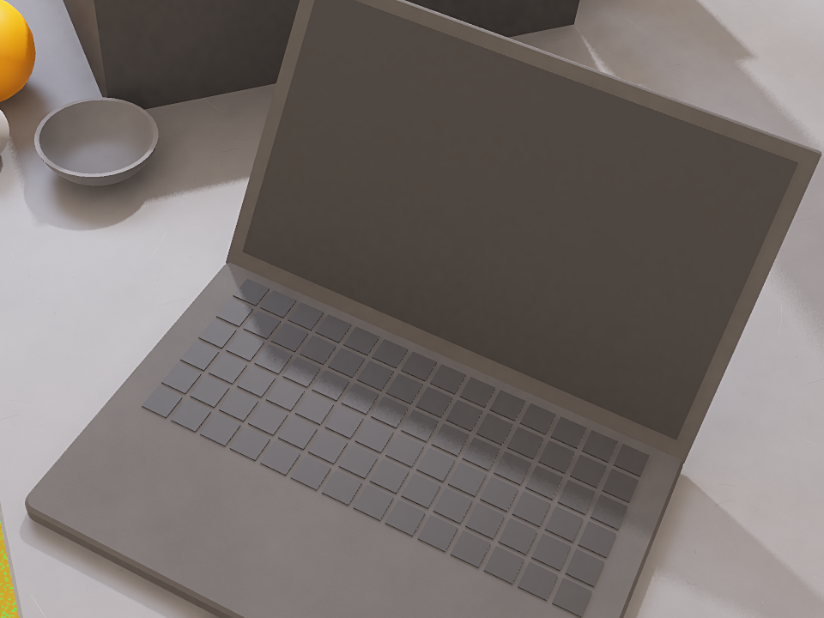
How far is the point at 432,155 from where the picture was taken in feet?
2.146

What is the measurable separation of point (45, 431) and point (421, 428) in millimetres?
209

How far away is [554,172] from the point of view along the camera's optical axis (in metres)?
0.633

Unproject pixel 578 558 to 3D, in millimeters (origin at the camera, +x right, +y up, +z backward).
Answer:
(87, -130, -596)

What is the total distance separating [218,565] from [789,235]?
17.93 inches

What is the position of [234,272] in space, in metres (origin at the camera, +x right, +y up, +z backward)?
(-0.110, 0.023, -0.706)

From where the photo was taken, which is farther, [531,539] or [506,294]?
[506,294]

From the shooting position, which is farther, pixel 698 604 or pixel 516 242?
pixel 516 242

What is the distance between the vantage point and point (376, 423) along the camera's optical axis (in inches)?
25.21

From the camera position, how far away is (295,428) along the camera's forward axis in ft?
2.078

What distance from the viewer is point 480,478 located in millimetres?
623

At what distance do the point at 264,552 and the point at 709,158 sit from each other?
310 millimetres

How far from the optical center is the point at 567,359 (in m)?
0.653

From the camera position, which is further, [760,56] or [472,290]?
[760,56]

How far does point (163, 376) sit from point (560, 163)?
0.832 ft

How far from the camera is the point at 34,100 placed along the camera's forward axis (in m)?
0.812

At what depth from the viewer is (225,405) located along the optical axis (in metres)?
0.639
